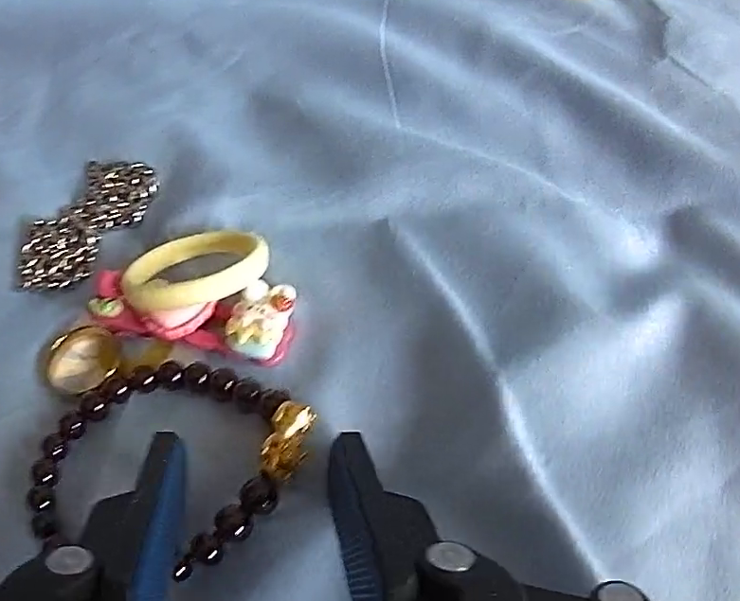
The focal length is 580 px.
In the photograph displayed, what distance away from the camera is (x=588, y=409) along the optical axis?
4.52 inches

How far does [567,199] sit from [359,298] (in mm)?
65

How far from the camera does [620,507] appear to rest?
10.1 centimetres

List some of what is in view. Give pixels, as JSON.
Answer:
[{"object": "yellow bangle", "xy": [194, 260]}, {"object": "dark bead bracelet", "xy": [258, 495]}, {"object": "silver chain", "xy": [88, 222]}, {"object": "gold ring", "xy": [81, 362]}]

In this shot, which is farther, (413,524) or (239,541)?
(239,541)

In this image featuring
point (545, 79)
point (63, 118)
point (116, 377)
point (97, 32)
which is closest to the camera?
point (116, 377)

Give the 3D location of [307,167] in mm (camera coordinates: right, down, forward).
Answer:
(-18, -41, 175)

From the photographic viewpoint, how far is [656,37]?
18.9 centimetres

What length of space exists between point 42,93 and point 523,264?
0.779 ft

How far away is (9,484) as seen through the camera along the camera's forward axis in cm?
12.3

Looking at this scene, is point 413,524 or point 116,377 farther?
point 116,377

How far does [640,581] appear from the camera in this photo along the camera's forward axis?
0.091 meters

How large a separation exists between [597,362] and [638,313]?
0.061 feet

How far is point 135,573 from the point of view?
0.234 ft

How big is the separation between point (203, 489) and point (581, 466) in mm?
80

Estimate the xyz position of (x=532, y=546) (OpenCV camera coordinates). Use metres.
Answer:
(0.032, 0.044, 0.098)

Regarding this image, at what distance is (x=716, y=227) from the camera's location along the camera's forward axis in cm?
14.3

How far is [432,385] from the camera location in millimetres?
126
